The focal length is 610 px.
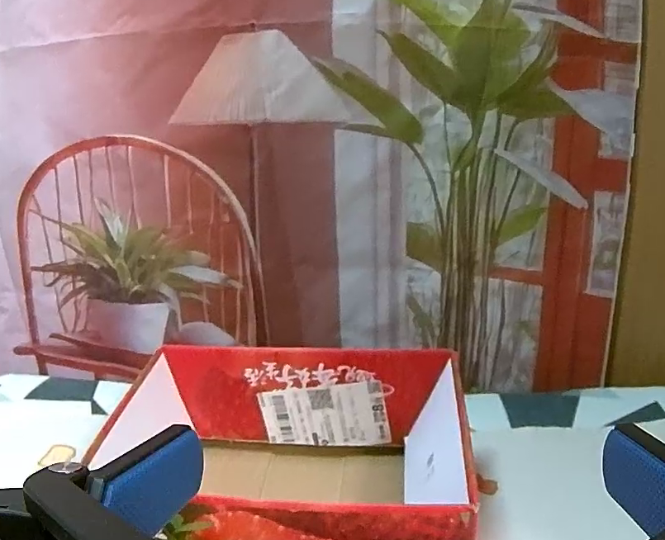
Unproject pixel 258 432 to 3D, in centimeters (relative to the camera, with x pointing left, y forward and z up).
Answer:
(8.0, 63.6, -17.0)

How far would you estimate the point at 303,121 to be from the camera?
2.522 ft

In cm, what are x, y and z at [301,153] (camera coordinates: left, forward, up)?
(4.0, 78.5, 14.9)

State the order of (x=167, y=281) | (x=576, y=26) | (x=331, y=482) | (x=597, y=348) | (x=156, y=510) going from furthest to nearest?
(x=167, y=281)
(x=597, y=348)
(x=576, y=26)
(x=331, y=482)
(x=156, y=510)

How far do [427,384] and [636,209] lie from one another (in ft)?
1.269

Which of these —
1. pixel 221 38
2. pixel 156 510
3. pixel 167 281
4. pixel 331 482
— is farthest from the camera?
pixel 167 281

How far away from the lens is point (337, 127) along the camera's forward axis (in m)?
0.766

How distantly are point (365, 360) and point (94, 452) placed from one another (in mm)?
271

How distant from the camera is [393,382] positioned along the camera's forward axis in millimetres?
599

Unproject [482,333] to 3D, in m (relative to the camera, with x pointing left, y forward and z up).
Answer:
(-0.205, 0.834, -0.088)

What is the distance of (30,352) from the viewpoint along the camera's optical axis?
966mm

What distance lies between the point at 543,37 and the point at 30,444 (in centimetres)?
79.0

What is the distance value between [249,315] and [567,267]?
17.55 inches

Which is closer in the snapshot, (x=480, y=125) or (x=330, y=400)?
(x=330, y=400)

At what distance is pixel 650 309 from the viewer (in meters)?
0.759

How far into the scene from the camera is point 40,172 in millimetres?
844

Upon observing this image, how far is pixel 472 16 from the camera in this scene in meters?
0.691

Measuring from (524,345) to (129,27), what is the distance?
69.3 centimetres

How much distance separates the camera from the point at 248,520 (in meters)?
0.403

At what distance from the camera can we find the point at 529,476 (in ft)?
1.912

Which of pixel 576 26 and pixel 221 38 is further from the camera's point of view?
pixel 221 38

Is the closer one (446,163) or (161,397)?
(161,397)

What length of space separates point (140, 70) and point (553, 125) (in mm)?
541
